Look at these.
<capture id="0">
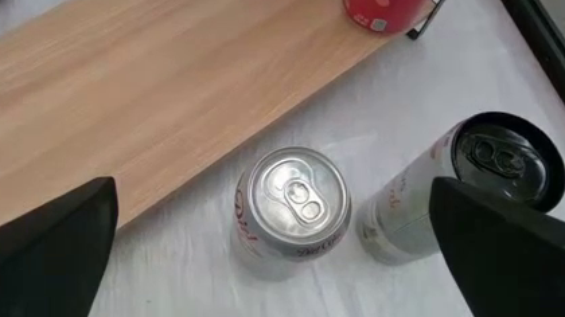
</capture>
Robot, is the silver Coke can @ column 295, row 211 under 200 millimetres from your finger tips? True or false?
true
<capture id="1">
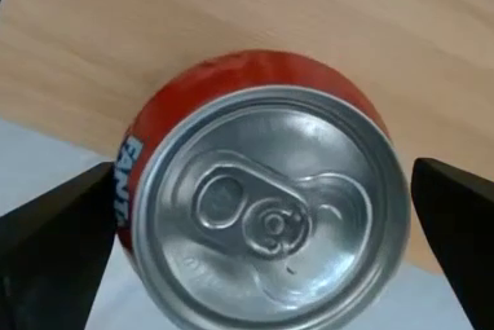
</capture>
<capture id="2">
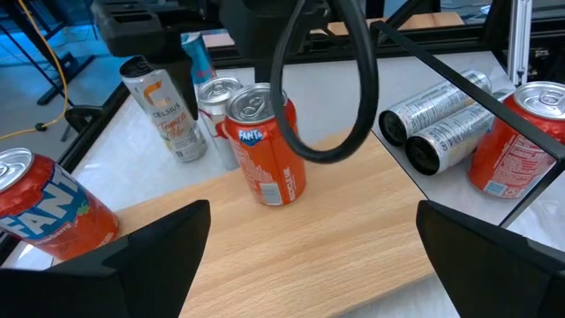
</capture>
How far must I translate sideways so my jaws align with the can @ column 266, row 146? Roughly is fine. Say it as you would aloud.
left: twenty-seven millimetres
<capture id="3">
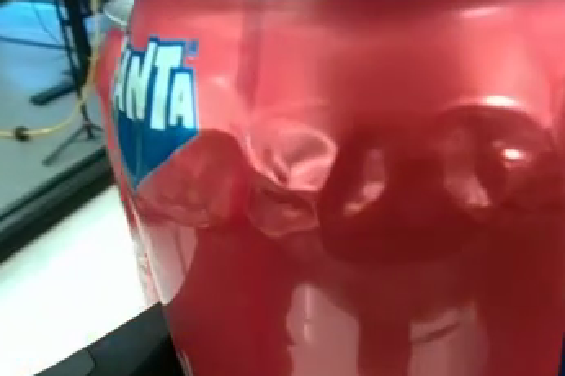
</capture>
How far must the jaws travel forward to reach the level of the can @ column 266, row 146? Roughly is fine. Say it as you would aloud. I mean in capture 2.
one hundred thirty-eight millimetres
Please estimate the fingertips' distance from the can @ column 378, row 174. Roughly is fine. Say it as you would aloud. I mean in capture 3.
sixty-three millimetres
